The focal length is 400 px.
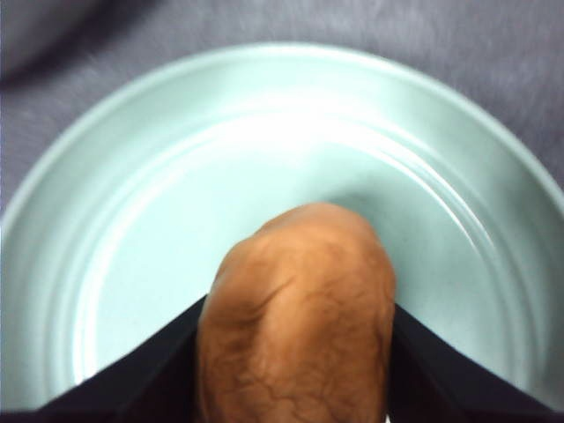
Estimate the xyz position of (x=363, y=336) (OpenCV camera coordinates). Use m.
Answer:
(0.015, 0.026, 0.083)

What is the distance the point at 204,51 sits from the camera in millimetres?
168

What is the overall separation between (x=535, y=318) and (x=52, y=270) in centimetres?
16.8

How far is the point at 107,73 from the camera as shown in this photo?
0.173 meters

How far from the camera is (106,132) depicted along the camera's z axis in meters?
0.143

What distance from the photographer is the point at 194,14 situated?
0.171 meters

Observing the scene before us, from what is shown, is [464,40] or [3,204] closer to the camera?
[464,40]

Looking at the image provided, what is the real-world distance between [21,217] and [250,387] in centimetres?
11.1

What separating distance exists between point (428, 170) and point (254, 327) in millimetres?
88

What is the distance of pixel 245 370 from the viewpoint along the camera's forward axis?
7.8 centimetres

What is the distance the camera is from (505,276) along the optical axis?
0.426ft

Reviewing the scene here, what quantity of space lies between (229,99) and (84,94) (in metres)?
0.074

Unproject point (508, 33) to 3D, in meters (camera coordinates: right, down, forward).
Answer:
(0.081, -0.065, 0.148)

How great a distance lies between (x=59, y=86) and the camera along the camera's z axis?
17.6 cm

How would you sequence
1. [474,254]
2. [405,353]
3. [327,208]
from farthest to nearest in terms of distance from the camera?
[474,254] → [327,208] → [405,353]

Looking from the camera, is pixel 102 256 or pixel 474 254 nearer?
pixel 474 254

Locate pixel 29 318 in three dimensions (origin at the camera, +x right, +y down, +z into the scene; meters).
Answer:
(-0.095, 0.039, 0.146)

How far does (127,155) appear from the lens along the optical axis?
0.149m

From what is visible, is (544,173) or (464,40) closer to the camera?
(544,173)

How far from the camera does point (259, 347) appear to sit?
0.079 metres

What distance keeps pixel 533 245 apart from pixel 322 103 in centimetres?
8.2

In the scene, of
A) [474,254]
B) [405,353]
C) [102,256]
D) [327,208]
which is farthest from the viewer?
[102,256]

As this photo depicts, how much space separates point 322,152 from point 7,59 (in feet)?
0.401
